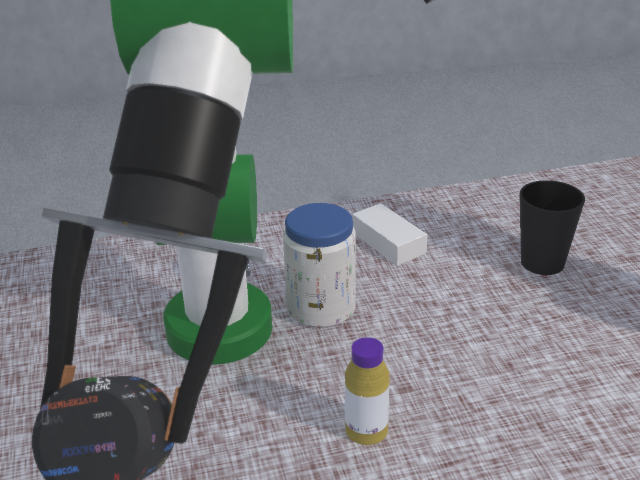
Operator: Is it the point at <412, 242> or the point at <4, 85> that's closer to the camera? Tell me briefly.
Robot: The point at <412, 242>.
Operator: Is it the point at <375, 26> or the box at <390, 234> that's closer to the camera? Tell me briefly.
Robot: The box at <390, 234>.
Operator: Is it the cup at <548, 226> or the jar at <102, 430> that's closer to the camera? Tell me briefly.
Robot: The jar.
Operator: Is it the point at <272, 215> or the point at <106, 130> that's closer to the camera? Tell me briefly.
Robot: The point at <272, 215>.
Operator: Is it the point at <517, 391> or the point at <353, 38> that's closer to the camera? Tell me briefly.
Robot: The point at <517, 391>.
